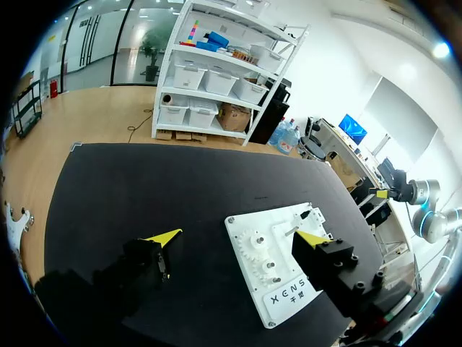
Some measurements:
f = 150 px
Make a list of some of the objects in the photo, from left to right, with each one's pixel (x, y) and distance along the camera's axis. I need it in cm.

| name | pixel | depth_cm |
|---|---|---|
| cardboard box | [161, 134] | 132.4 |
| white metal shelf | [167, 87] | 101.5 |
| white plastic bin | [174, 113] | 123.5 |
| cardboard box | [180, 135] | 143.9 |
| white plastic bin | [188, 74] | 100.1 |
| cardboard box | [201, 137] | 153.7 |
| white plastic bin | [203, 112] | 133.5 |
| white metal shelf | [216, 129] | 157.1 |
| white plastic bin | [217, 80] | 115.6 |
| cardboard box | [231, 117] | 152.9 |
| white plastic bin | [245, 90] | 130.8 |
| white metal shelf | [258, 70] | 114.8 |
| white plastic bin | [268, 60] | 109.0 |
| white gear board | [278, 288] | 22.9 |
| large water bottle | [291, 138] | 189.9 |
| computer monitor | [352, 129] | 231.3 |

